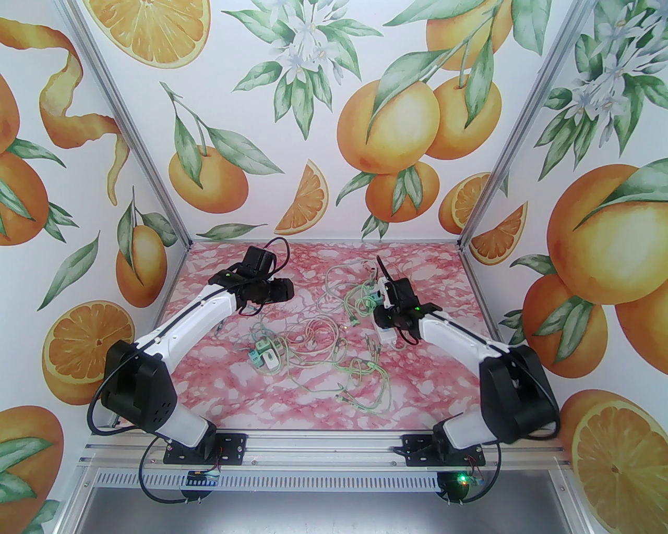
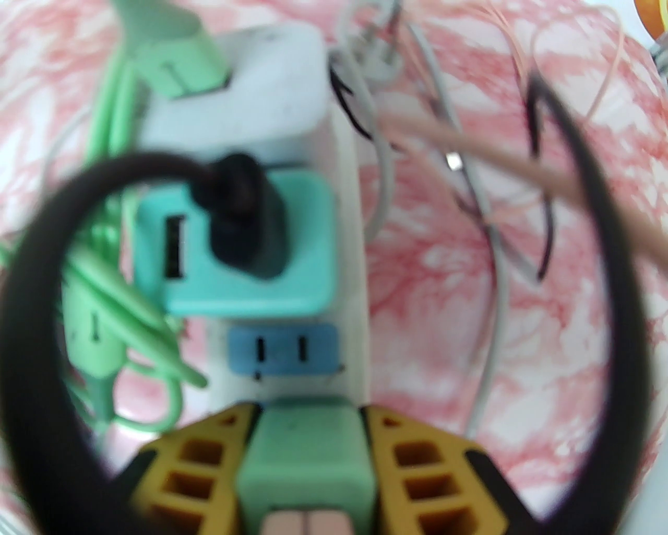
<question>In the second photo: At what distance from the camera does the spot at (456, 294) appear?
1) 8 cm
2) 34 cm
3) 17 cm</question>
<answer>3)</answer>
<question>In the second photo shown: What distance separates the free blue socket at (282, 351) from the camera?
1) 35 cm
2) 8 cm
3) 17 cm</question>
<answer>2)</answer>
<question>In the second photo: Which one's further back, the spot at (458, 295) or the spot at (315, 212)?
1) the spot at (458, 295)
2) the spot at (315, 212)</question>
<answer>1)</answer>
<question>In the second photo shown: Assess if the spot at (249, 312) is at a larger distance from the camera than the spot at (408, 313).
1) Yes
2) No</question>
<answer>2)</answer>
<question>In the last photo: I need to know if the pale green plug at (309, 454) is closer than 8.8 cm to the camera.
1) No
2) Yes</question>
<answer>2)</answer>
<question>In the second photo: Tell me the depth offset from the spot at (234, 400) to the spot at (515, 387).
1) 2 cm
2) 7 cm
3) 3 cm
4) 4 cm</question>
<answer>2)</answer>
